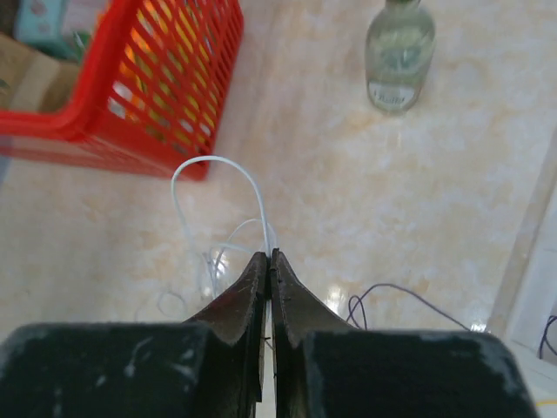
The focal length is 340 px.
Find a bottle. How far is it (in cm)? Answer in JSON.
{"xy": [401, 34], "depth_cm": 29.7}
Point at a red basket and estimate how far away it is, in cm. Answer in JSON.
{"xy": [167, 52], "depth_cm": 32.1}
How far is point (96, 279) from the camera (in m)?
0.481
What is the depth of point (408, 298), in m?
0.367
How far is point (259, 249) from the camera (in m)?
0.425
